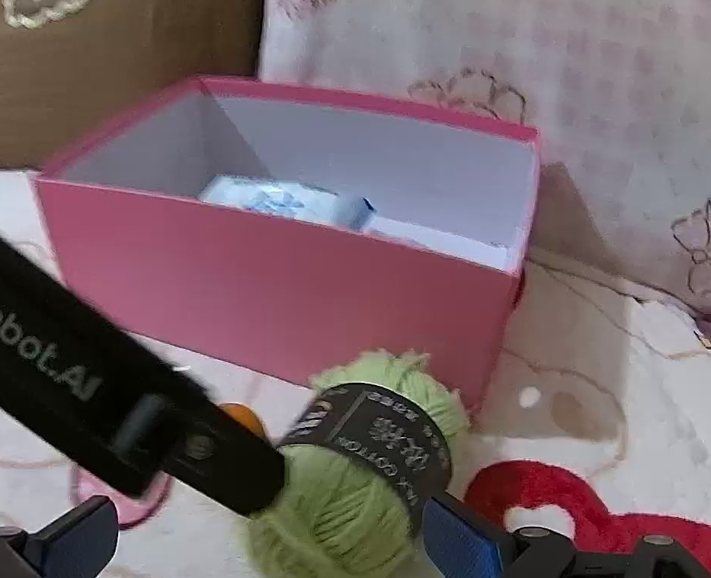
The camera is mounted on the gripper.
Query: I want to know how far the spot at [221, 50] is from the camera.
Result: 46 centimetres.
Query: Is it the brown pillow at [59, 22] or the yarn at [349, 502] that's closer to the camera?
Result: The yarn.
Query: How far is the pink patterned pillow at [616, 75] from me, looking through this camera?
Result: 37 centimetres.
Query: Guess how far the spot at [510, 364] is from the lens.
Result: 34 centimetres.
Query: Checking: how far is the spot at [2, 510] from my camera right now?
Result: 23 centimetres.
Query: How far is it from the brown pillow at [59, 22] over to the yarn at [349, 502]?
Result: 51 centimetres.
Query: What's the length of the vector from the pink patterned pillow at [616, 75] to the spot at [221, 50]?
Result: 32 centimetres.
Query: Camera distance of the spot at [522, 43]?
Result: 38 centimetres.
